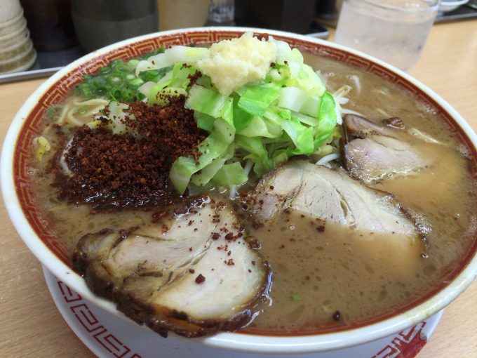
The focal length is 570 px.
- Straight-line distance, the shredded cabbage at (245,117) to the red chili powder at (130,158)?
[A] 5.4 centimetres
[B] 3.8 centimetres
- A
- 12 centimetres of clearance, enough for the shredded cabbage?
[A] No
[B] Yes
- B
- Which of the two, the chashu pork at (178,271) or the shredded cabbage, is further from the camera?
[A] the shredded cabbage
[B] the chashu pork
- A
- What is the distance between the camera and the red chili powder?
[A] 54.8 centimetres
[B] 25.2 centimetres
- B
